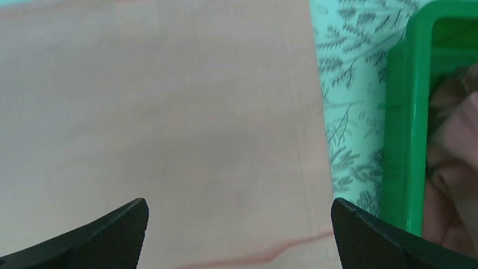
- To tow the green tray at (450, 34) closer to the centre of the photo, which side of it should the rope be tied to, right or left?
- left
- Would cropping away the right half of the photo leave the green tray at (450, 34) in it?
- no
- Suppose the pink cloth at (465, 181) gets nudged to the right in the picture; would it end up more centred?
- no
